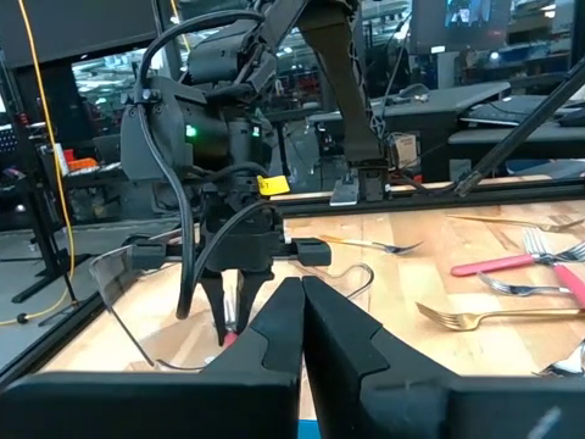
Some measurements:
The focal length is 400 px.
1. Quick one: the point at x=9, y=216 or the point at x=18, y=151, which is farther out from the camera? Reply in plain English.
I think the point at x=9, y=216.
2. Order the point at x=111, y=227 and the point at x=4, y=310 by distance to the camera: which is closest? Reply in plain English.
It looks like the point at x=4, y=310 is nearer.
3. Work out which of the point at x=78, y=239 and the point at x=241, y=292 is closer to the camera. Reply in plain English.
The point at x=241, y=292 is closer to the camera.
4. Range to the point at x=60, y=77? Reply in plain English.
About 11.1 ft.
